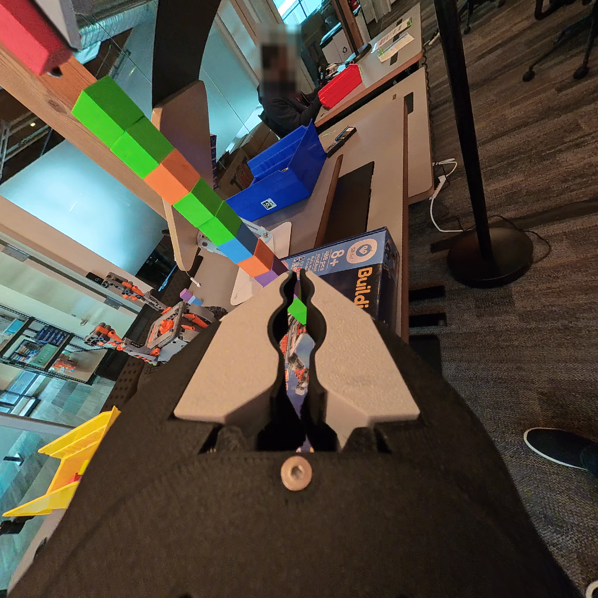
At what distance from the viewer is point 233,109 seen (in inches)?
137.47

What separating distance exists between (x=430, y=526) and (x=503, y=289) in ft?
5.252

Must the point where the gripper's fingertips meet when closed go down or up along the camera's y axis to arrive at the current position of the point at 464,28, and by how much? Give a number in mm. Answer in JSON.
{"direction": "up", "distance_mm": 3473}

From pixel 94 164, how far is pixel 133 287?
235.9 cm

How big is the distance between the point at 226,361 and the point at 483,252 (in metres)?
1.607

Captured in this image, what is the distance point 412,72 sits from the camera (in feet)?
5.423

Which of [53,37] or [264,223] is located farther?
[264,223]

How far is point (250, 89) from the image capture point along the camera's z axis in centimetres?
381.1

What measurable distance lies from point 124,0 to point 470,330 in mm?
4186

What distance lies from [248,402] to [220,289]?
2.107 feet

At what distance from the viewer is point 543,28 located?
2287mm

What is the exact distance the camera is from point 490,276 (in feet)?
4.170

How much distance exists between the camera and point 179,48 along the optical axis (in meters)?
0.309

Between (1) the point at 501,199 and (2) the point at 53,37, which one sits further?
(1) the point at 501,199

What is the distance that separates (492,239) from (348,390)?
1704mm

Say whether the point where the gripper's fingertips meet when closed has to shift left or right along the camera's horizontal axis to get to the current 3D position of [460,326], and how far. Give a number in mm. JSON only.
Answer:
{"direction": "right", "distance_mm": 834}

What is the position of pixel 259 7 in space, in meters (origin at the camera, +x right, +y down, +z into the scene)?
(-0.691, -5.072, 4.367)

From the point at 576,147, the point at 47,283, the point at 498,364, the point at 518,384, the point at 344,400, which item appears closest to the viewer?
the point at 344,400

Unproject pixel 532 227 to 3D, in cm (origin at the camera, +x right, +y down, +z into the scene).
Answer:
(126.5, -38.7, 135.9)

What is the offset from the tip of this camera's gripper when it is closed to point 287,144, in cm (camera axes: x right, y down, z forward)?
(-3.4, -45.6, 61.4)

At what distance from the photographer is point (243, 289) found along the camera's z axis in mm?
598

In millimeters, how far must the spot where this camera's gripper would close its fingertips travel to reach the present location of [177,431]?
107

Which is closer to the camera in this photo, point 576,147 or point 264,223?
point 264,223

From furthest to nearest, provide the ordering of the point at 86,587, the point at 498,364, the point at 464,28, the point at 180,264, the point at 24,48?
the point at 464,28, the point at 498,364, the point at 180,264, the point at 24,48, the point at 86,587

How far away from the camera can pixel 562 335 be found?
1.044m

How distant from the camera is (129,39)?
292.9cm

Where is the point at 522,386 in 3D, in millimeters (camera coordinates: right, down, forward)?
(916, 360, 1030)
